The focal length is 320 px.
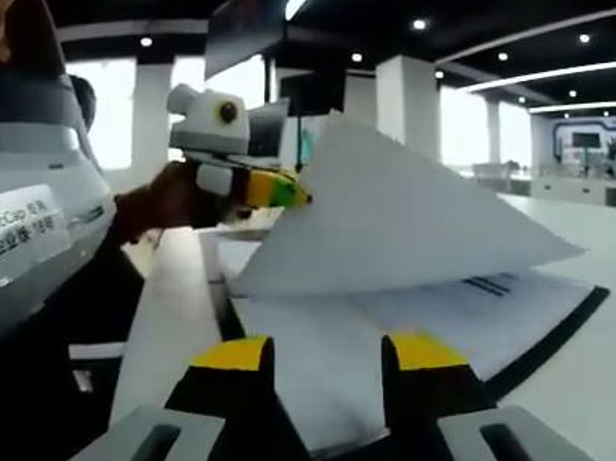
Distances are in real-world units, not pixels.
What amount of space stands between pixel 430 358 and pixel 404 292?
18.9 centimetres

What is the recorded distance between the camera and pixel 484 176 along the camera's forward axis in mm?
2919

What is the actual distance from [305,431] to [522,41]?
5.17 m

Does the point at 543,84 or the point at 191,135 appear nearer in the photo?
the point at 191,135

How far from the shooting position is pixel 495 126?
5.13 meters

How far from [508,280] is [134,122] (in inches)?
196.09

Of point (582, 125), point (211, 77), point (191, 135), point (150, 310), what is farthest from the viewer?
point (582, 125)

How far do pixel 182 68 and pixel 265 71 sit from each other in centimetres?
386.7

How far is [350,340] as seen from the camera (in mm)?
203

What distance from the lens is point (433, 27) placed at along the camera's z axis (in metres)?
3.40

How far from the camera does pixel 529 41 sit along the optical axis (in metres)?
3.13

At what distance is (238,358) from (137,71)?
5.18m

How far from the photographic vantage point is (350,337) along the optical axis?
208 mm

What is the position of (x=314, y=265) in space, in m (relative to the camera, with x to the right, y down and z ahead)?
(0.005, 0.028, 0.255)

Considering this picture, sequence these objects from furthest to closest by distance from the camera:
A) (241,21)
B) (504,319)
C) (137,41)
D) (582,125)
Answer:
(582,125) > (137,41) > (241,21) > (504,319)

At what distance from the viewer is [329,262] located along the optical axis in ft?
0.82

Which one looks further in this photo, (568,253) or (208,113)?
(208,113)

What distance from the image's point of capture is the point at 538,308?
20.6 centimetres

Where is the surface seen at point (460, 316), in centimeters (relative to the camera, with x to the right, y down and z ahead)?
(11.6, 7.0, 22.1)

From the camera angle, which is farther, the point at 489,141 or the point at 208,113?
the point at 489,141

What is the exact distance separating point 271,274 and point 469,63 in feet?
19.05

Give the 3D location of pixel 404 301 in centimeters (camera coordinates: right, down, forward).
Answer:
(8.1, 6.2, 25.9)

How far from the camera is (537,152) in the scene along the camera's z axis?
5084mm
